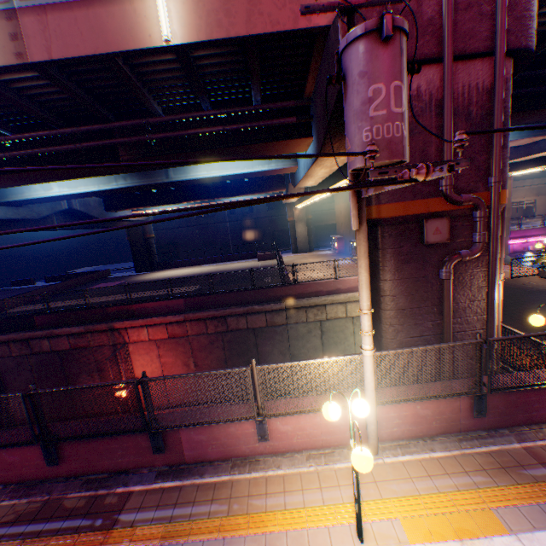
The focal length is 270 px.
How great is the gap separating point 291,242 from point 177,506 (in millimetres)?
33852

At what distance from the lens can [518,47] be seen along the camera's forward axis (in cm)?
580

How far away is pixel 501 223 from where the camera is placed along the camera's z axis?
7.06 m

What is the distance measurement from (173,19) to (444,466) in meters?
11.2

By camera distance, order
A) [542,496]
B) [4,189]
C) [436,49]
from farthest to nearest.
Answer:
[4,189]
[436,49]
[542,496]

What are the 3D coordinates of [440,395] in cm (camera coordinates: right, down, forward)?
(343, 250, 558)

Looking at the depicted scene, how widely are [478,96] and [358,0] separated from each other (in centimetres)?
381

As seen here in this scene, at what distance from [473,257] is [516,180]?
5772cm

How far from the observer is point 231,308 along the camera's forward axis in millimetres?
16188

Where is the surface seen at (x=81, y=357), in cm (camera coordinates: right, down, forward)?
(-1181, 523, 1683)

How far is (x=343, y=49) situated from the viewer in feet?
11.5

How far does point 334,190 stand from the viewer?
2.57 m

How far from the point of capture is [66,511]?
5.29 m

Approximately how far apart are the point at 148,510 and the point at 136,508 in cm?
27

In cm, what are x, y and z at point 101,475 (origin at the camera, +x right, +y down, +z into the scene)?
(-372, 441, 594)

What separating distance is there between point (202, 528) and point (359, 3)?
8809 millimetres

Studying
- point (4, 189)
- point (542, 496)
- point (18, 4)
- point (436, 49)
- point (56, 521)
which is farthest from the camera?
point (4, 189)

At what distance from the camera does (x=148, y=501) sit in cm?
529

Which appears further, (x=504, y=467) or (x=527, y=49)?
(x=527, y=49)

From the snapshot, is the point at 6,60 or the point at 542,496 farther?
the point at 6,60

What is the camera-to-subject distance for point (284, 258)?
34281 mm

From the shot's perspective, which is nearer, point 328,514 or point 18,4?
point 328,514

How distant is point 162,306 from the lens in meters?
16.5
